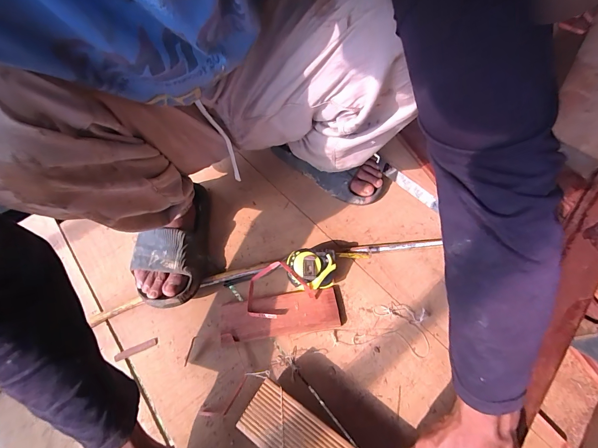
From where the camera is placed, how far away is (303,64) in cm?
30.4

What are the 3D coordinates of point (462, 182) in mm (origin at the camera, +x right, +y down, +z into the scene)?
(126, -32, 242)

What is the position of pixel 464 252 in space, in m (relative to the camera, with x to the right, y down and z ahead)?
(0.139, 0.025, 0.261)

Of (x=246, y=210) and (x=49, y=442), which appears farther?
(x=246, y=210)

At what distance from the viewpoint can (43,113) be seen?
19.4 centimetres

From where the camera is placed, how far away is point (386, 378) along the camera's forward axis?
45.0 cm

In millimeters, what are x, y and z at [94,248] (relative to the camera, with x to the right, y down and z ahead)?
(-398, 48, 593)

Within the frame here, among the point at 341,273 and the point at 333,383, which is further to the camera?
the point at 341,273

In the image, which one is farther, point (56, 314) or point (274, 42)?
point (274, 42)

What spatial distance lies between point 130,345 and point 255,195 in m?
0.352

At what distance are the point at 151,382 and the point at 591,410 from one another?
24.63 inches

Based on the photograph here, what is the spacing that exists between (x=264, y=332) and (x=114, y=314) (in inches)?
10.18

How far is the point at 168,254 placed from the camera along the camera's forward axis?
0.513 m

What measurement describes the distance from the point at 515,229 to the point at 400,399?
324mm

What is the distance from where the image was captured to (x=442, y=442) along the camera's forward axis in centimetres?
30.3

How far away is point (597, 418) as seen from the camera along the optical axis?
1.327 ft

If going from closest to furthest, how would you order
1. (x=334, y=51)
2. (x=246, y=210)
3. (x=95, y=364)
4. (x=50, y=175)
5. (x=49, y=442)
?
(x=50, y=175), (x=334, y=51), (x=95, y=364), (x=49, y=442), (x=246, y=210)

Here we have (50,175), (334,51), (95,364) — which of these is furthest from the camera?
(95,364)

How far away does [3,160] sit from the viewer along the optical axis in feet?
0.616

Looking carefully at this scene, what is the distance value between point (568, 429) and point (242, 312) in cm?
48.4

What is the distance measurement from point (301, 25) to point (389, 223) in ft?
1.280

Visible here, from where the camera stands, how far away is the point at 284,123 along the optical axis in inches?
15.16

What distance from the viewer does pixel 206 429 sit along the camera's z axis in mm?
421
